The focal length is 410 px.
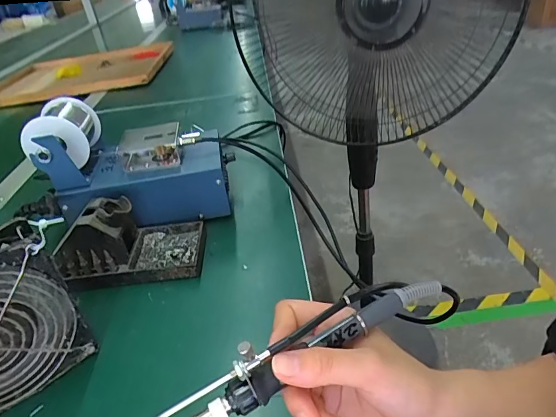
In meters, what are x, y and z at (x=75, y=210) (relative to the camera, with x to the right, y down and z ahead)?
(-0.221, 0.003, 0.442)

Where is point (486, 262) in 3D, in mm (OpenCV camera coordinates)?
(730, 190, 1420)

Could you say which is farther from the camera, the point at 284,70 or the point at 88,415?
the point at 284,70

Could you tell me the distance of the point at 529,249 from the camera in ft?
4.77

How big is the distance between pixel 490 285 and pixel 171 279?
49.09 inches

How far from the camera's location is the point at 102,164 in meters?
0.48

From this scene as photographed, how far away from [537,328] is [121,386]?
1285mm

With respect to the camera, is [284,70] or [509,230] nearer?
[284,70]

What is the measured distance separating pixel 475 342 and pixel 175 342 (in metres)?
1.08

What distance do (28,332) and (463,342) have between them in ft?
3.79

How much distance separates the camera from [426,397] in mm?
226

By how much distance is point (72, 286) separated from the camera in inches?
15.63

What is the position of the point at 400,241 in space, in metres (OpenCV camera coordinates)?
(0.459, 0.123, 1.515)

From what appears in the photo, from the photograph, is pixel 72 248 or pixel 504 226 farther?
pixel 504 226

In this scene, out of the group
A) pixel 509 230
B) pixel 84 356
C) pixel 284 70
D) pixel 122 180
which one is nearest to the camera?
pixel 84 356

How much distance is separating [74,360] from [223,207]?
0.703ft

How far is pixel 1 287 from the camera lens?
268 mm

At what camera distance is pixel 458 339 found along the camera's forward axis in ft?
3.81

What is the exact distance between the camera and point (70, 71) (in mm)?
1221

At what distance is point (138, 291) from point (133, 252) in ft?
0.15

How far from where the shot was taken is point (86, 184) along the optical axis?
0.43 metres

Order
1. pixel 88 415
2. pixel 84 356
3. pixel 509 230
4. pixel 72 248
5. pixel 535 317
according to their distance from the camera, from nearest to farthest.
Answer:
pixel 88 415 → pixel 84 356 → pixel 72 248 → pixel 535 317 → pixel 509 230

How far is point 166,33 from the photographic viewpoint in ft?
6.51
